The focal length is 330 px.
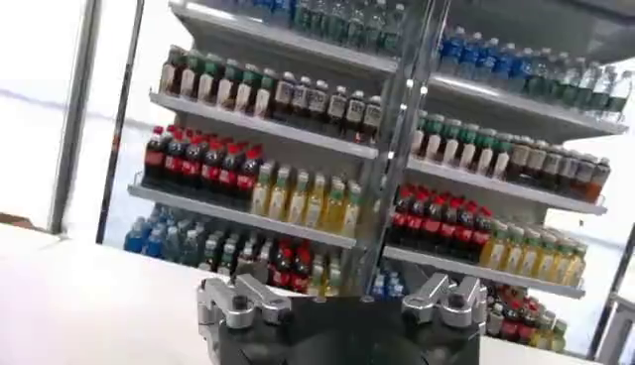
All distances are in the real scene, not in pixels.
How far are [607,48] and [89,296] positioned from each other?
2092mm

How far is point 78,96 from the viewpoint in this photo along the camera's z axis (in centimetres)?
178.2

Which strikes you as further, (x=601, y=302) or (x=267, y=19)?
(x=601, y=302)

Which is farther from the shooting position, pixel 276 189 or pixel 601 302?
pixel 601 302

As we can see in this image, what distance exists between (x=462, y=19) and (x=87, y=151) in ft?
6.69

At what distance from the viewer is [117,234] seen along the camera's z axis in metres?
1.72

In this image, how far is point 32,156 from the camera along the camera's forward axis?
1830mm

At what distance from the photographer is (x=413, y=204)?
1302 mm

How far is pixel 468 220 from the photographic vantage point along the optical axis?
1315mm

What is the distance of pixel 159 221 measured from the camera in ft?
4.41

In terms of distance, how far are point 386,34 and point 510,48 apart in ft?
1.65

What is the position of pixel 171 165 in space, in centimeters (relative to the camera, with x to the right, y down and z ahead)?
(-55.3, -8.1, 122.6)

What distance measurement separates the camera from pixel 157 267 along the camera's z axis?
1.745 feet

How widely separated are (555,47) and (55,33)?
2560 millimetres

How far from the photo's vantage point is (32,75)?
5.864 ft

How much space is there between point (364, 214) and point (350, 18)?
0.76 meters

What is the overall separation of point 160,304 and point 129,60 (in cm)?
97.6

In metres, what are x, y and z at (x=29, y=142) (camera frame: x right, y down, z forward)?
(-1.623, -0.250, 1.824)

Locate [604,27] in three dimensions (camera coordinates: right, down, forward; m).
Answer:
(1.192, -0.664, 1.357)

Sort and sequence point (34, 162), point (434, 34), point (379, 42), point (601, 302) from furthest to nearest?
1. point (601, 302)
2. point (34, 162)
3. point (379, 42)
4. point (434, 34)

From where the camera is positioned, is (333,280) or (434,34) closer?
(434,34)

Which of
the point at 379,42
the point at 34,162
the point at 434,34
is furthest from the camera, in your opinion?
the point at 34,162

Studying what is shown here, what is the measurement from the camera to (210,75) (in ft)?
4.07
